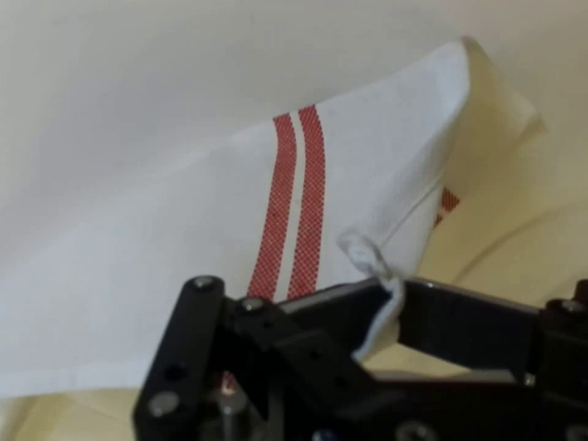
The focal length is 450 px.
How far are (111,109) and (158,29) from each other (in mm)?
49

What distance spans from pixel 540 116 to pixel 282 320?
0.781 feet

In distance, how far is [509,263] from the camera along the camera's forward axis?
0.31 metres

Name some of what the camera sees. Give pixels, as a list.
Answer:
- towel (196, 226)

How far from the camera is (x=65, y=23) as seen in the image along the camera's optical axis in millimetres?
222

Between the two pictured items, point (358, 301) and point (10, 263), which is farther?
point (10, 263)

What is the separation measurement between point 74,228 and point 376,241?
17.9cm

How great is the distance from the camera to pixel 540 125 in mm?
275

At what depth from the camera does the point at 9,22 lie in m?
0.22

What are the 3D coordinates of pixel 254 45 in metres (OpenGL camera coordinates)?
(-0.021, 0.092, -0.236)

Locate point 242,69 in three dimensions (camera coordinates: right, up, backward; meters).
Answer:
(-0.028, 0.081, -0.240)

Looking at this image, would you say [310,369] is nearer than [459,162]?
Yes

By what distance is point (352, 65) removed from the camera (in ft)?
0.81

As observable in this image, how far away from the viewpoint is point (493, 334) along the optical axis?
102 millimetres

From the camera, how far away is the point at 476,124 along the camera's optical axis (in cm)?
26.9

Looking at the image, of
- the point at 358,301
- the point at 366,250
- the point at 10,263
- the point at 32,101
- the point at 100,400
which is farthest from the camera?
the point at 100,400

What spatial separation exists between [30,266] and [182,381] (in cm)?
21.9

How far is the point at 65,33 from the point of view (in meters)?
0.22
